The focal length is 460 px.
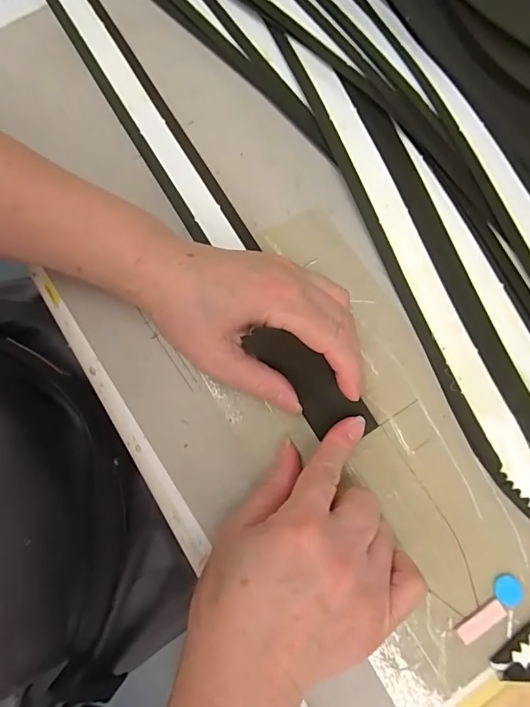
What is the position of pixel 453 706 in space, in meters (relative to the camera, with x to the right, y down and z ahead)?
(0.104, 0.193, 0.260)

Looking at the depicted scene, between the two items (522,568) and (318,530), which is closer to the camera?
(318,530)

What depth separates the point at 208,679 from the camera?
0.684ft

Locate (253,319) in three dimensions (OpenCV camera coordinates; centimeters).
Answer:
(-0.6, -1.8, 24.2)

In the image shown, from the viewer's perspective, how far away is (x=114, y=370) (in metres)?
0.30

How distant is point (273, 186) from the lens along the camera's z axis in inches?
12.54

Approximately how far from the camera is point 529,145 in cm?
29.0

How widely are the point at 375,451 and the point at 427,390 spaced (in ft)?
0.17

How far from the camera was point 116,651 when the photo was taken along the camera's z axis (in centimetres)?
41.3

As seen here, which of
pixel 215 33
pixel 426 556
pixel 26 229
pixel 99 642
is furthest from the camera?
pixel 99 642

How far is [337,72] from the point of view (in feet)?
1.01

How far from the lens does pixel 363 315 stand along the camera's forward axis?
0.30m

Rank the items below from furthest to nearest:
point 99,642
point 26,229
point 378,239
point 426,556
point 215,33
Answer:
point 99,642
point 215,33
point 378,239
point 426,556
point 26,229

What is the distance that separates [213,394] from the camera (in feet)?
0.96

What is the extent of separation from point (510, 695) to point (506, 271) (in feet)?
0.79

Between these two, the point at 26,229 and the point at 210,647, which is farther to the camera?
the point at 26,229

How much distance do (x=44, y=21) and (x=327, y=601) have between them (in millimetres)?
445

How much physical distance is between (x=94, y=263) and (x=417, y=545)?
24.7cm

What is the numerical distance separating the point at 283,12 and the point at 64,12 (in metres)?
0.17

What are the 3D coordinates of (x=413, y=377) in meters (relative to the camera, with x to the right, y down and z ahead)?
(0.095, 0.015, 0.293)

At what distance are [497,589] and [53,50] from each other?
0.48 metres

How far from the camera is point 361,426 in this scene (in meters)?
0.28
